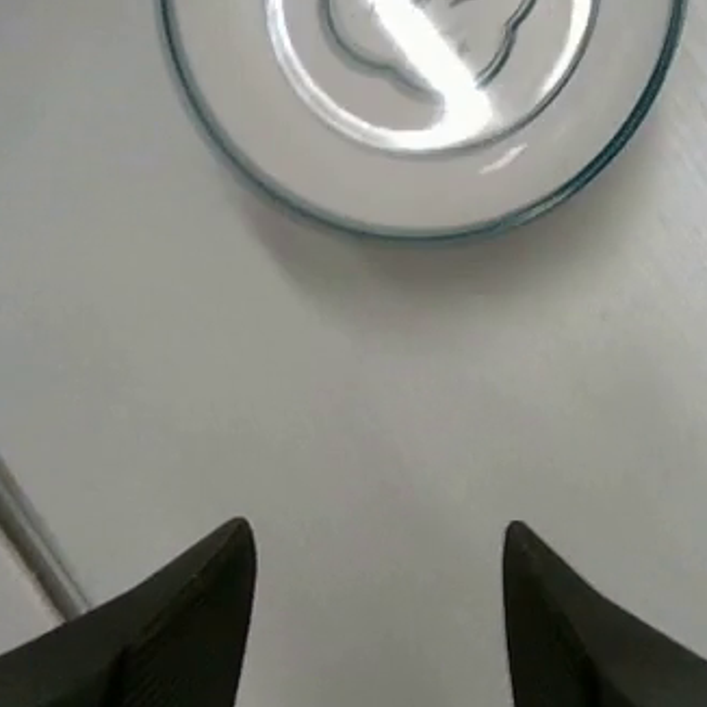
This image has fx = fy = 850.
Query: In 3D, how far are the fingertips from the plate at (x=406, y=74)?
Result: About 30.4 cm
